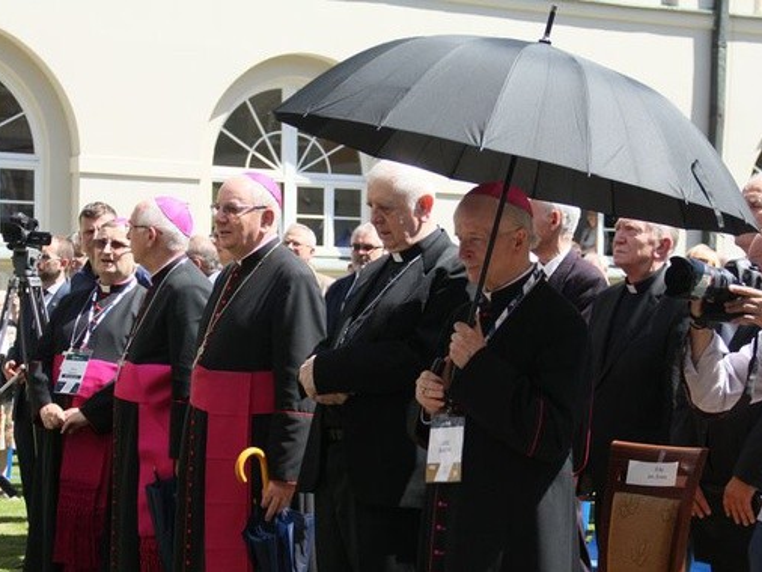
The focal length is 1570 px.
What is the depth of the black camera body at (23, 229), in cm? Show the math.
Opposite edges: (1, 233), (50, 233)
Real span ~ 24.7 cm
Span in the image = 50 - 1 = 49 px
Distance = focal length * real span / span in the image = 1570 * 24.7 / 49 = 791.4 cm
